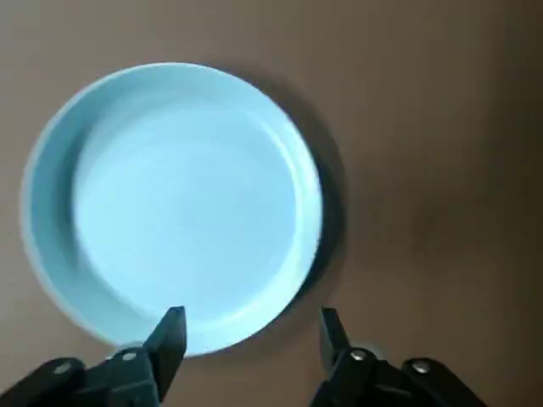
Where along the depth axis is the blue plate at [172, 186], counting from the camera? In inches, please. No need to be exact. ~9 inches.
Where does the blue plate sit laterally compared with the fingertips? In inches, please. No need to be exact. 2 inches to the left.
